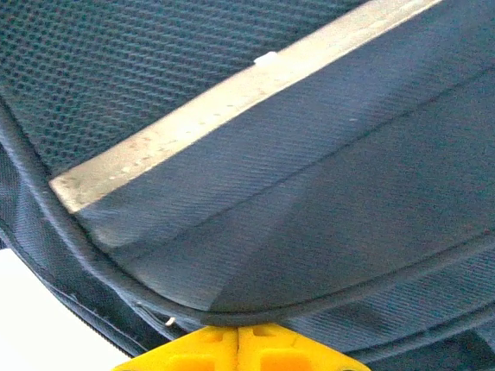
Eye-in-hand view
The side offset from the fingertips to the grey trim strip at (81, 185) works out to 3.4 cm to the left.
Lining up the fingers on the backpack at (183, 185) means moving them 1.2 cm to the left and 4.5 cm up.
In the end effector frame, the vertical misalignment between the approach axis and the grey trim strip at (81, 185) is 4.6 cm up.
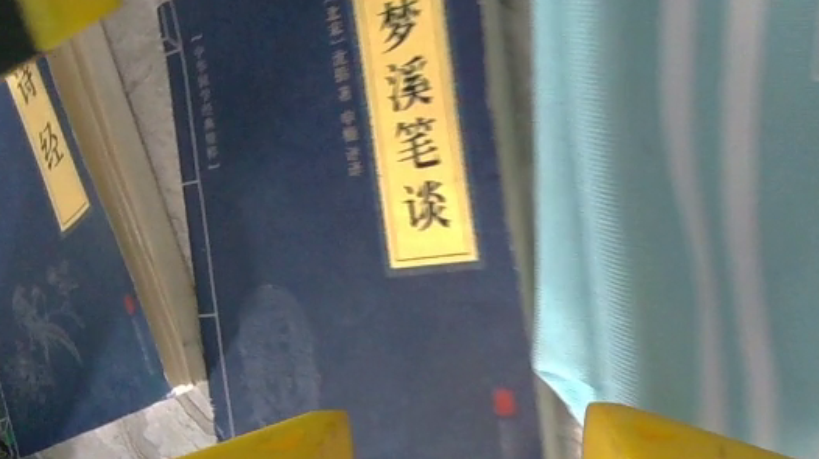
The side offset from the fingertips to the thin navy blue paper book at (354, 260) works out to 3.6 cm to the left.
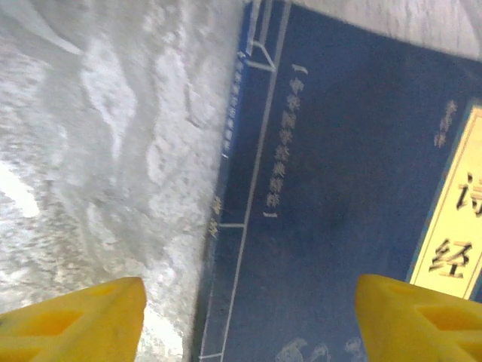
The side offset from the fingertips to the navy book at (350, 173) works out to 3.8 cm to the right.
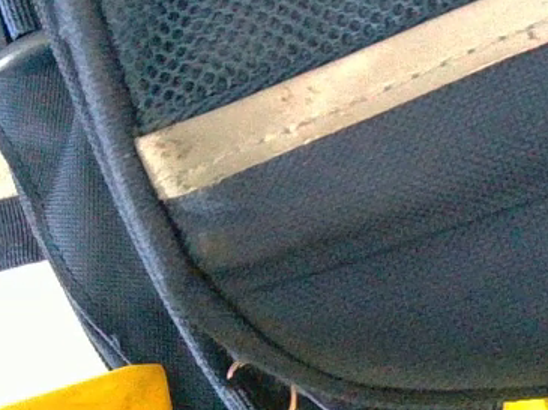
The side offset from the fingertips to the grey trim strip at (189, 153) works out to 1.9 cm to the left.
